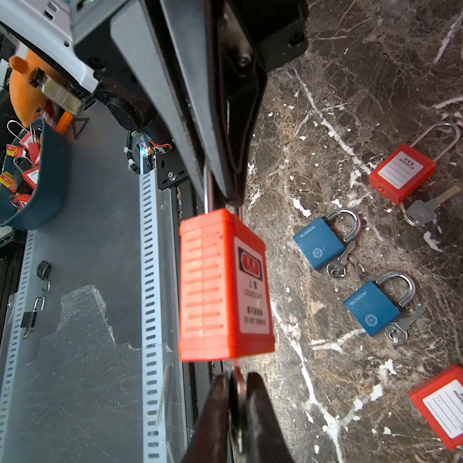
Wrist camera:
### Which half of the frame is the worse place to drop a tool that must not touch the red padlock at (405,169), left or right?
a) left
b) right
b) right

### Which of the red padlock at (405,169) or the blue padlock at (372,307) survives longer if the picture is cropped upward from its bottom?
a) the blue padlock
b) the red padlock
b) the red padlock

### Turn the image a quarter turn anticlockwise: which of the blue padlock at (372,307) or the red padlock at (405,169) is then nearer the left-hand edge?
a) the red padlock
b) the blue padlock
a) the red padlock

